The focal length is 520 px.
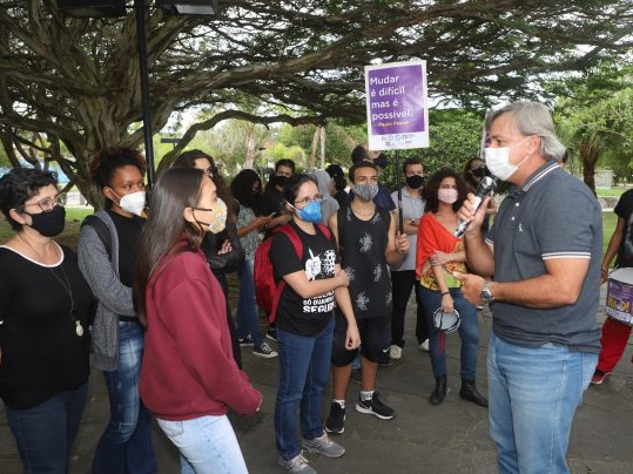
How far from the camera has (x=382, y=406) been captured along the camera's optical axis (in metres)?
4.10

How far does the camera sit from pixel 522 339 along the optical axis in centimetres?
219

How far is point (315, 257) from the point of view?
10.6 ft

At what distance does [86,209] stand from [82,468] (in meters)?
30.6

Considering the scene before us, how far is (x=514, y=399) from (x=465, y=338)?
80.7 inches

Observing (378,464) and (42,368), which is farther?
(378,464)

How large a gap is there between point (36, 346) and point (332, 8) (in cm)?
598

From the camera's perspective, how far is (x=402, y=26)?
624cm

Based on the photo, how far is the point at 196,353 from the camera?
6.17 ft

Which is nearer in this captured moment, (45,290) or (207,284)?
(207,284)

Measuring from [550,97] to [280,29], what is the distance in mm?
4456

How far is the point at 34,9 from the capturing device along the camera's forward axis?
6715 mm

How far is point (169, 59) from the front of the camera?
1064cm

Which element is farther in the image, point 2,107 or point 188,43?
point 188,43

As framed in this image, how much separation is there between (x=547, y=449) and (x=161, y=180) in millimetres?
1968

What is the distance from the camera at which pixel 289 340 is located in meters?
3.19

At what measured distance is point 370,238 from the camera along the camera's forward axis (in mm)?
3834

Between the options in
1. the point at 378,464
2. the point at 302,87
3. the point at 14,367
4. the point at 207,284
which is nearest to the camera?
the point at 207,284

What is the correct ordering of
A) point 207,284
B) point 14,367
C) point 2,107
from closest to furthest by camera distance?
point 207,284 → point 14,367 → point 2,107

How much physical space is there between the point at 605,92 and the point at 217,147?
42.6 meters

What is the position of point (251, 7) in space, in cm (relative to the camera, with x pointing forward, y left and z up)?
(737, 92, 328)

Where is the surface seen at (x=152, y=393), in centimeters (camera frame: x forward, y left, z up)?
(206, 66, -62)

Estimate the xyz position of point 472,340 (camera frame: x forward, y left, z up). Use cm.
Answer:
(425, -129, -86)
